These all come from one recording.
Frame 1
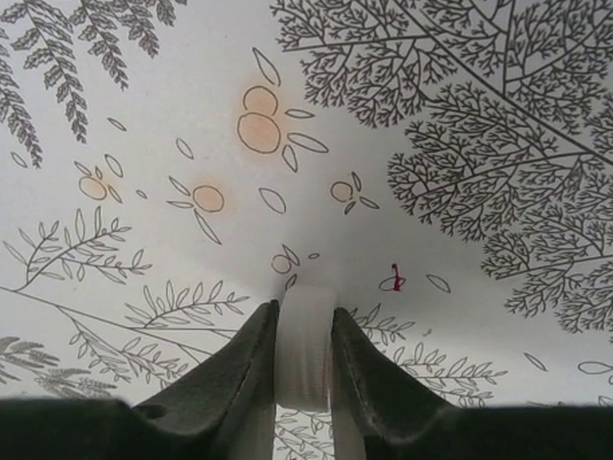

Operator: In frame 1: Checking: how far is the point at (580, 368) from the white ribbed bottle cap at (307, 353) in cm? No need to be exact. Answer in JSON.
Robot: {"result_cm": 7}
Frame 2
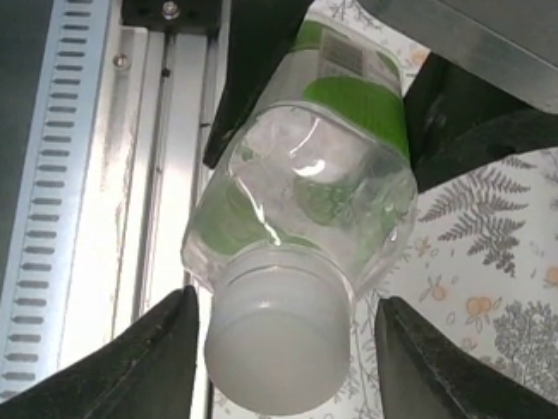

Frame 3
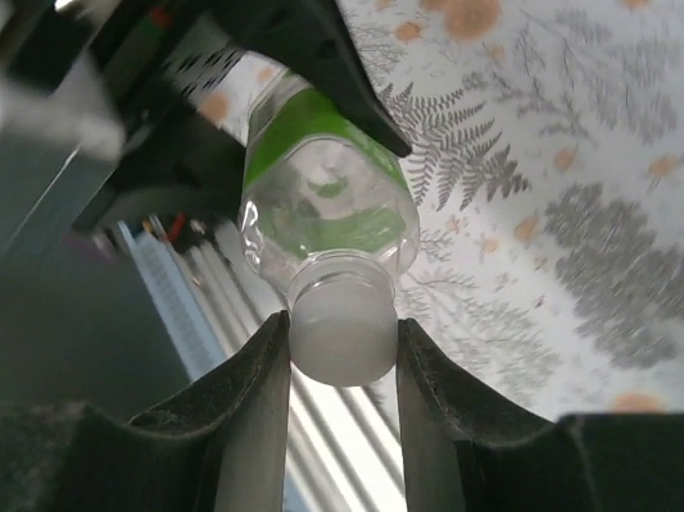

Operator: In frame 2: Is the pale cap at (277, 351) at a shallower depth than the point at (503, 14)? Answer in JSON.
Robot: {"result": false}
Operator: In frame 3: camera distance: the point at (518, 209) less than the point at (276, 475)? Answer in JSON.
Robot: {"result": false}
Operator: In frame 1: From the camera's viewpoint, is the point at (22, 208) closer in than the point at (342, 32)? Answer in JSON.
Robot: {"result": false}
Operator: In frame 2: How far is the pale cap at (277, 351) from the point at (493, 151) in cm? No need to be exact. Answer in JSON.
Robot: {"result_cm": 9}
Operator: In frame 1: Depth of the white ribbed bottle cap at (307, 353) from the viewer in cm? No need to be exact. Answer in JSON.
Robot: {"result_cm": 14}
